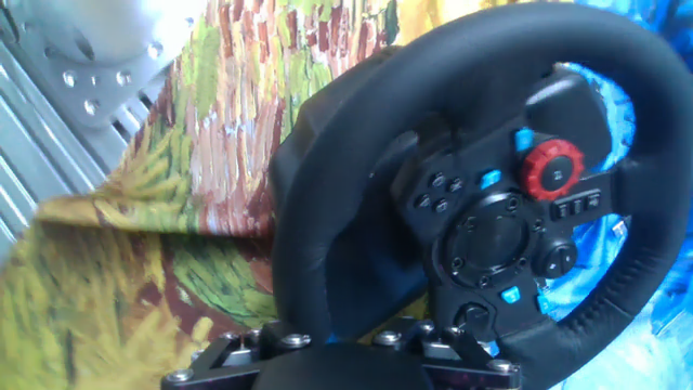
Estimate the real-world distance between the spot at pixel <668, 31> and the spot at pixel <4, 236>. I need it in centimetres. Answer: approx. 80.4 cm
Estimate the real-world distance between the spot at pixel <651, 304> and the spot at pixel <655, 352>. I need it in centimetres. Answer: approx. 4.1 cm
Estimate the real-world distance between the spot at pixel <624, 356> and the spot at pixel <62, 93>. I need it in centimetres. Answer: approx. 63.2 cm
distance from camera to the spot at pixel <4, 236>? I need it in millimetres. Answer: approx. 642 mm
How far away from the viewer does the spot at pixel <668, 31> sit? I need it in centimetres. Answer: approx. 46.8 cm
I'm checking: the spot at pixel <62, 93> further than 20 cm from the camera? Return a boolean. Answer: true
